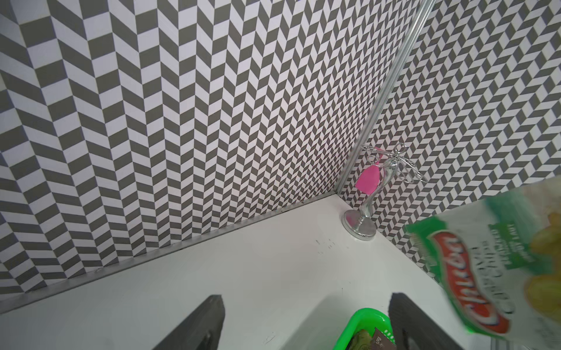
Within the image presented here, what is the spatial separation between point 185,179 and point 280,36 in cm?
34.0

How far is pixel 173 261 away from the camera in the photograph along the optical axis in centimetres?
47.5

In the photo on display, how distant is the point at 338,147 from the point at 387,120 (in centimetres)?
21.2

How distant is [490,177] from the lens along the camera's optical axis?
23.48 inches

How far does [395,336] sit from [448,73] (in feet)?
2.632

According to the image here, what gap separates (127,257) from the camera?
0.437 meters

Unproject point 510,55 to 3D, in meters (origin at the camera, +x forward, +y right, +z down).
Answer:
(0.526, 0.567, -0.336)

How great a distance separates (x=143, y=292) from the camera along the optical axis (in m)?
0.409

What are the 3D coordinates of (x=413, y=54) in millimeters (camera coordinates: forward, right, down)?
(685, 404, -436)

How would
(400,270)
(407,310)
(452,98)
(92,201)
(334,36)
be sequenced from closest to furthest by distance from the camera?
(407,310), (92,201), (334,36), (452,98), (400,270)

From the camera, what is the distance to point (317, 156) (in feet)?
2.374

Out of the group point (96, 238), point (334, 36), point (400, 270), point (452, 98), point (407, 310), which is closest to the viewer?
point (407, 310)

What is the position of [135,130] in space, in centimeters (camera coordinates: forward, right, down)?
(32.2, -26.6, -8.7)

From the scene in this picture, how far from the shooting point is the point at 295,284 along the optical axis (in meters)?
0.531

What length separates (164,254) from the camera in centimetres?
47.6

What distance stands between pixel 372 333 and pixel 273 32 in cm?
61.1

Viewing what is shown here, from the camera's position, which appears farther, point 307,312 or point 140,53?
point 307,312

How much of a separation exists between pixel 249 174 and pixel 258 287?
0.274m

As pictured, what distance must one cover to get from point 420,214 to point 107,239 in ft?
2.975

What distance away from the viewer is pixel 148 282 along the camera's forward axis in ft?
1.392

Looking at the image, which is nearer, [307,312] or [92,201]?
[92,201]

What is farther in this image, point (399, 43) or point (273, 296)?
point (399, 43)

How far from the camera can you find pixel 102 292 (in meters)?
0.388
